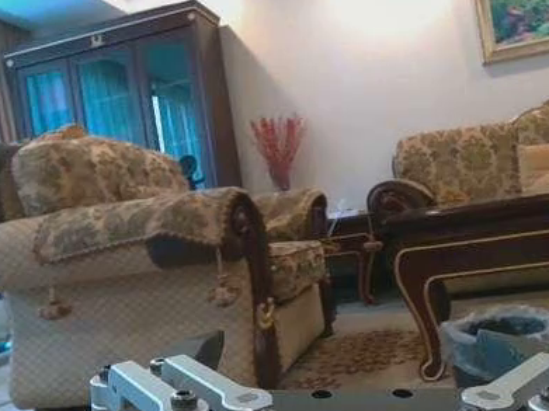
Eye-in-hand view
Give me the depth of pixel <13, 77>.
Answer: 4.33 m
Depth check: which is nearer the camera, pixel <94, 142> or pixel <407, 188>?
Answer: Pixel <94, 142>
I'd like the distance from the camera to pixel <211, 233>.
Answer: 1.53 m
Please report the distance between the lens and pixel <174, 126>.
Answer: 3.93 m
